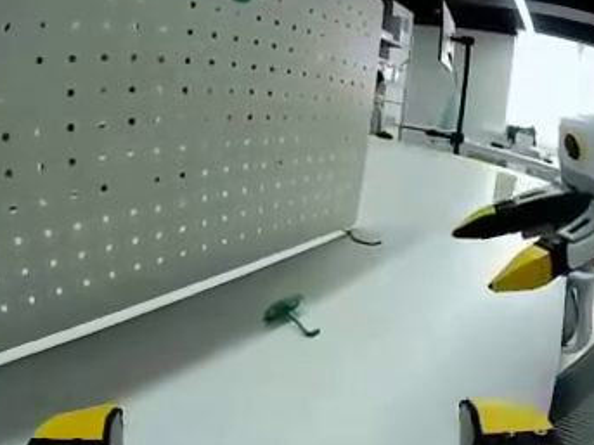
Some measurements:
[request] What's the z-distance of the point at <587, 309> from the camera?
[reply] ~72.7cm.
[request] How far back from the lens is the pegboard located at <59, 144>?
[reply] ~22.4cm.
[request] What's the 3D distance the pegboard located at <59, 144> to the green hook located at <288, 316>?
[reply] ~25.5cm.
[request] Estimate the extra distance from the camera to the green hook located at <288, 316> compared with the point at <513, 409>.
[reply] ~26.2cm.
